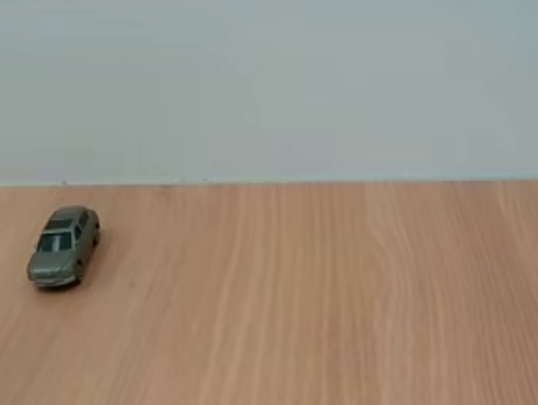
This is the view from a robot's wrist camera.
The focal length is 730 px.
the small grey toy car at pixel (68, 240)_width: 0.029 m
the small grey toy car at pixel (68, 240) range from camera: 0.395 m
